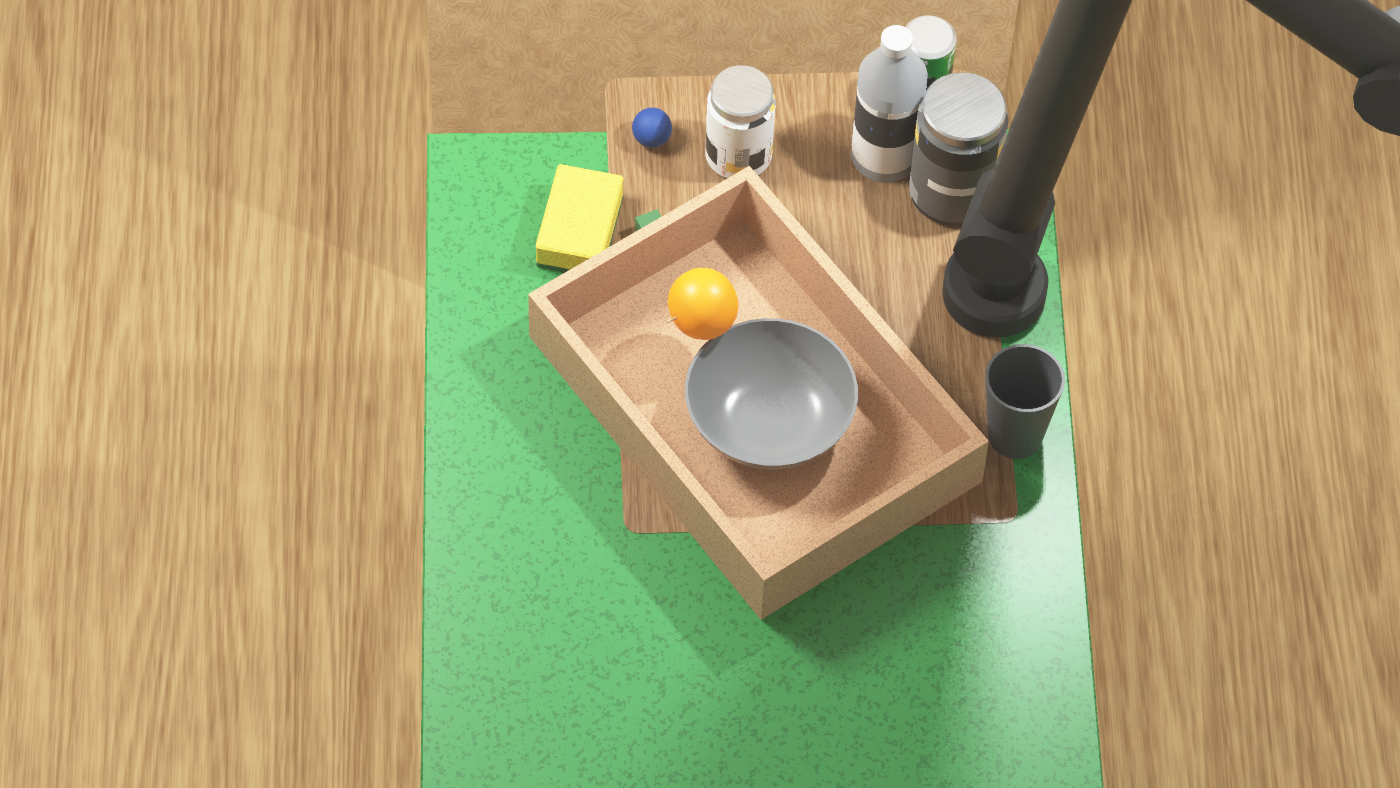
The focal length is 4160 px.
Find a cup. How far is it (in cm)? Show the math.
Pixel: (1021, 398)
Edges: (1025, 344), (1025, 457)
Span in pixels = 457 − 344 = 113 px
Real span ≈ 11.0 cm
Distance from the camera = focal length × real span / span in pixels = 4160 × 11.0 / 113 = 405.0 cm
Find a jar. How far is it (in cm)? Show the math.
Pixel: (740, 121)
Edges: (738, 171), (743, 65)
Span in pixels = √((743 − 738)² + (171 − 65)²) = 106 px
Real span ≈ 10.8 cm
Distance from the camera = focal length × real span / span in pixels = 4160 × 10.8 / 106 = 423.8 cm
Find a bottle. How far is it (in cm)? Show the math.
Pixel: (888, 107)
Edges: (856, 98), (918, 107)
Span in pixels = √((918 − 856)² + (107 − 98)²) = 63 px
Real span ≈ 6.1 cm
Distance from the camera = focal length × real span / span in pixels = 4160 × 6.1 / 63 = 402.8 cm
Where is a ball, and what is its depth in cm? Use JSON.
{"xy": [652, 127], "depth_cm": 411.0}
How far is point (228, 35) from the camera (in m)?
5.175
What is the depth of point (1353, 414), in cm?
492.2
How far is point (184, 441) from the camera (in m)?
4.865
